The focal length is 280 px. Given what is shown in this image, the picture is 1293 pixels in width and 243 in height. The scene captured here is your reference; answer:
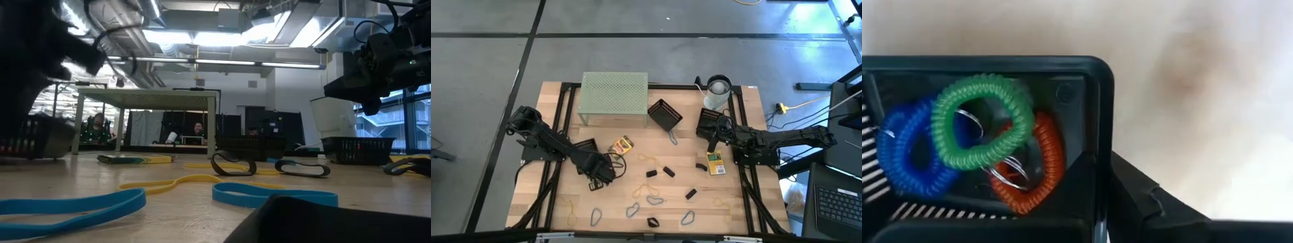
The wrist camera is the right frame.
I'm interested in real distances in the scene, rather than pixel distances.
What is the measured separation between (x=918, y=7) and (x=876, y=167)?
10.5 centimetres

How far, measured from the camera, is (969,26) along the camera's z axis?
0.14m

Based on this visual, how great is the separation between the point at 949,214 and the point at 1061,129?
0.10 metres

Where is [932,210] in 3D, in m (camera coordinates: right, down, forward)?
(-0.095, 0.058, 0.177)

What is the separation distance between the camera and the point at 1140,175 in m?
0.08

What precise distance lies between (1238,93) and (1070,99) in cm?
8.3

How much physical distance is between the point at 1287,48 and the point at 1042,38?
114mm

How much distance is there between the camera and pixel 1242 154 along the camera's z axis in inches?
5.93

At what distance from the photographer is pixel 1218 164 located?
0.15 m

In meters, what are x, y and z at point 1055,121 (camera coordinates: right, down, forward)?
(-0.012, 0.000, 0.148)

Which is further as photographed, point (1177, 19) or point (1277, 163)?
point (1277, 163)

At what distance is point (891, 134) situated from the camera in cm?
15.1

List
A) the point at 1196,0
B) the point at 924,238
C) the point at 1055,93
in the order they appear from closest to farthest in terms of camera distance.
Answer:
the point at 924,238, the point at 1196,0, the point at 1055,93

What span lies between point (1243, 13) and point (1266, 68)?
29 millimetres

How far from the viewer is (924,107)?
14.4cm

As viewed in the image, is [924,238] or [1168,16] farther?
[1168,16]

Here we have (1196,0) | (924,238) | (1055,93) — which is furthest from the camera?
(1055,93)

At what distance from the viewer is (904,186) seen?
155mm

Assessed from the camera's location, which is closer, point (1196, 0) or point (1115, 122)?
point (1196, 0)

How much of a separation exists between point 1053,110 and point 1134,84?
0.04 m

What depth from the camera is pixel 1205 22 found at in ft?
0.41

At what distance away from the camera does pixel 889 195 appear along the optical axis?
176mm

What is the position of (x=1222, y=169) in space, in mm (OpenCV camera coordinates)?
(81, 27, 156)
